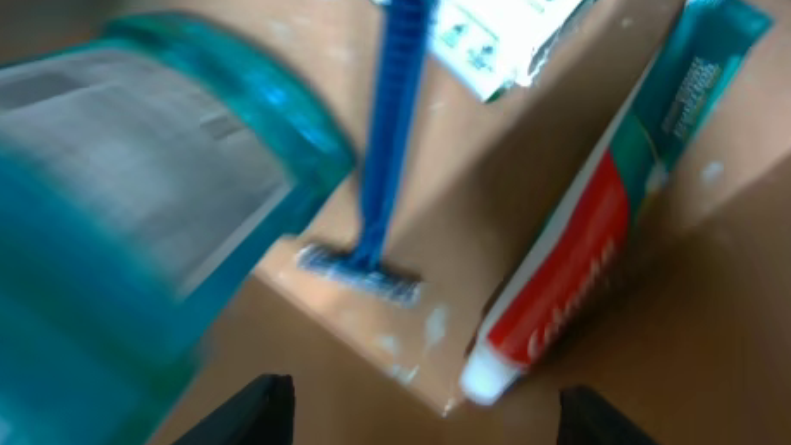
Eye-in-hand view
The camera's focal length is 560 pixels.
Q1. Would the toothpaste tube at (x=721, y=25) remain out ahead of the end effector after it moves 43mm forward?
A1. yes

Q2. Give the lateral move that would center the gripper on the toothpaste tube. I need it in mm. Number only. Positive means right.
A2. 78

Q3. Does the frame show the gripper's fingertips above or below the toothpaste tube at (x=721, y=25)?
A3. below

